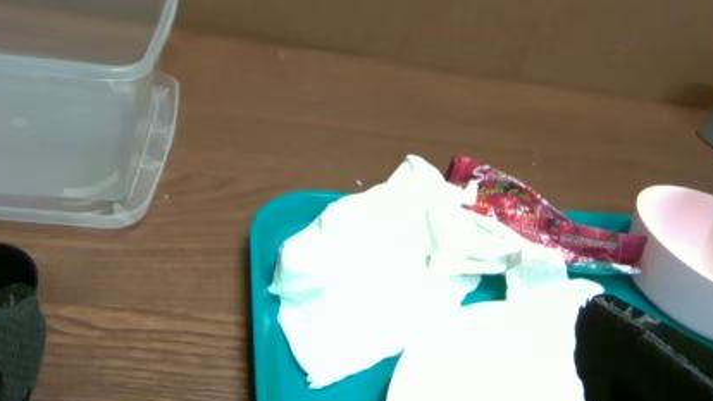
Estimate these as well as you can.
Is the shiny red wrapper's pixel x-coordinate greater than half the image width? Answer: yes
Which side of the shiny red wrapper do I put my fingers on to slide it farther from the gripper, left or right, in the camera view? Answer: left
